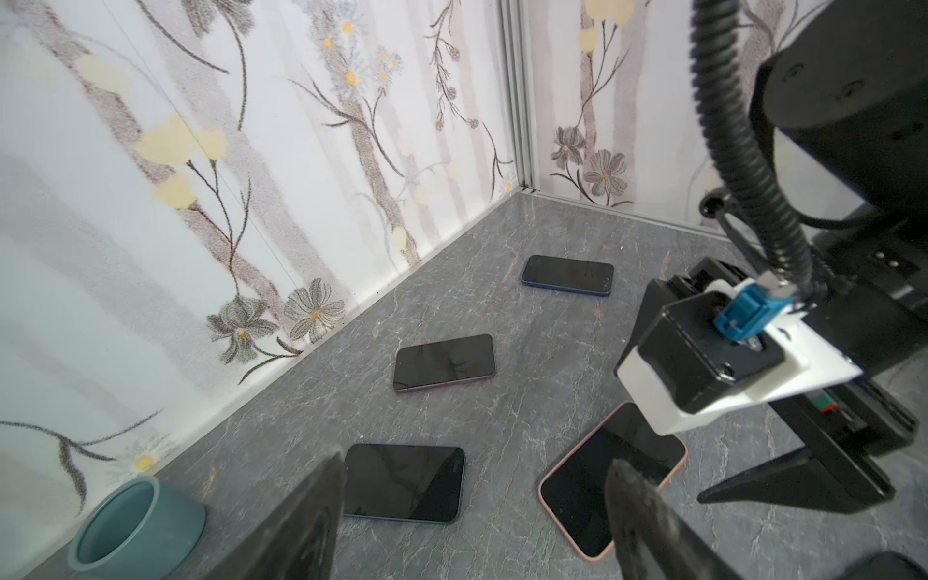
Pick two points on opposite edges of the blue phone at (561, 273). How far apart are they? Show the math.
Actual size ≈ 14.5 cm
Opposite edges: (523, 269), (612, 280)
Size in the image = √((612 − 523)² + (280 − 269)²) = 90 px
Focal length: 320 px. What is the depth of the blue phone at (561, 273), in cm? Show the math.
Distance = focal length × actual size ÷ size in the image = 320 × 14.5 ÷ 90 = 51.6 cm
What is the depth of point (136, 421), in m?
0.442
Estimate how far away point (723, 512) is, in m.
0.295
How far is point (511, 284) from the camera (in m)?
0.570
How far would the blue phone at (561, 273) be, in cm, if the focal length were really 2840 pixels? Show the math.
Distance = focal length × actual size ÷ size in the image = 2840 × 14.5 ÷ 90 = 457.6 cm
